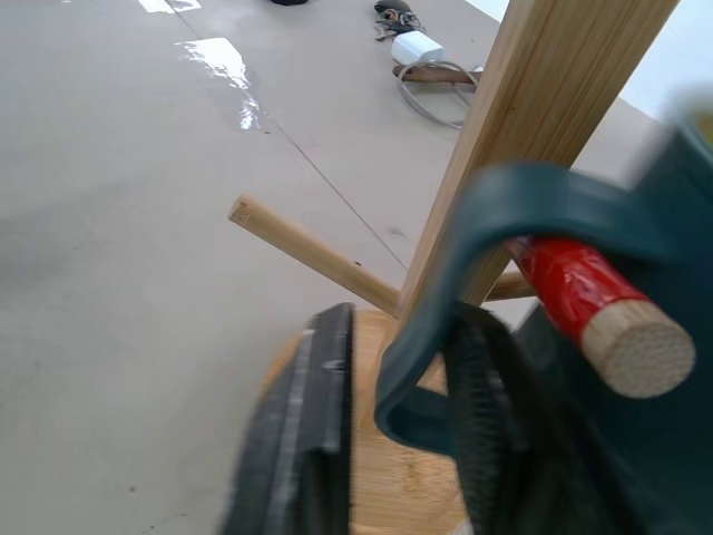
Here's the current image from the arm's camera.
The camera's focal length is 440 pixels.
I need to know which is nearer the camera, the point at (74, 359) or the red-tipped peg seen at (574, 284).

Looks like the red-tipped peg seen at (574, 284).

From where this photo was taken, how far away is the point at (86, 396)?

About 220 millimetres.

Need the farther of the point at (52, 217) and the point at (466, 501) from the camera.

The point at (52, 217) sits farther back.

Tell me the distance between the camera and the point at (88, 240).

About 278 millimetres.

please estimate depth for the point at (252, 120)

389 millimetres, roughly.

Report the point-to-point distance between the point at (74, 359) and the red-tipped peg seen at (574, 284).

I get 250 millimetres.

